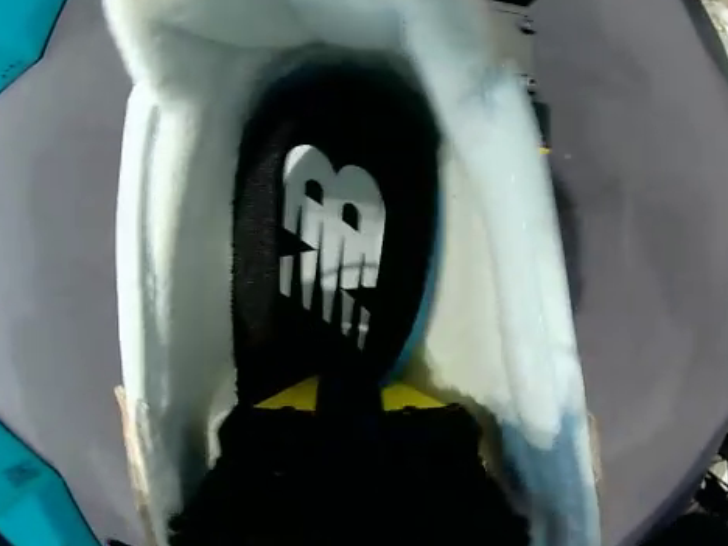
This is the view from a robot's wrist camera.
distance camera the black insole located at (x=330, y=243)
In mm, please. No need to be exact. Answer in a sentence.
The camera depth at the black insole located at (x=330, y=243) is 93 mm.
i need the depth for point (x=598, y=147)
In mm, please. No need to be exact. Answer in a sentence.
In this image, the depth of point (x=598, y=147) is roughly 121 mm.
Which is nearer to us in this shot, point (x=571, y=190) or point (x=243, y=238)? Answer in a sentence.
Of point (x=571, y=190) and point (x=243, y=238), the one in front from the camera's view is point (x=243, y=238).
Between point (x=77, y=329) and point (x=630, y=217), which is further from where the shot was taken? Answer in a sentence.
In this photo, of point (x=630, y=217) and point (x=77, y=329), the more distant one is point (x=77, y=329).
What distance is point (x=103, y=142) from the camera at? In mm, please. No need to be exact. Tell me briefly.
The depth of point (x=103, y=142) is 136 mm.
